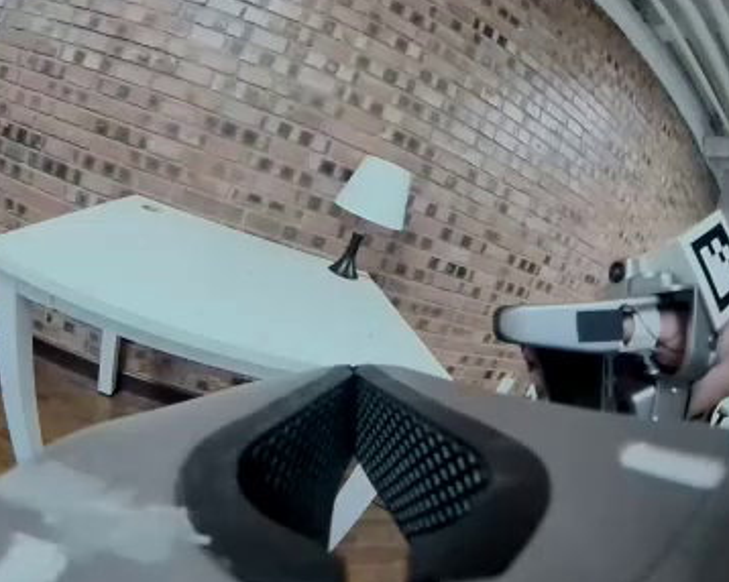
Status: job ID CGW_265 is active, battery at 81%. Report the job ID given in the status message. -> CGW_265
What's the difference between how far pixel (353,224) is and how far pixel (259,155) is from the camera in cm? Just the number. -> 17.1
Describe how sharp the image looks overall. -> The image is somewhat soft and blurry, with wide-angle distortion that curves straight lines.
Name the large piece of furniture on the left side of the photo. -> It is a white table.
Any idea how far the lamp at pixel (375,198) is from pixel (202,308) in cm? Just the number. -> 52.6
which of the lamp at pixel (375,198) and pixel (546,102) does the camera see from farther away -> pixel (546,102)
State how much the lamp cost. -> The photo doesn't show what the lamp cost, so I can't tell.
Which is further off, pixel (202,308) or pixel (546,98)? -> pixel (546,98)
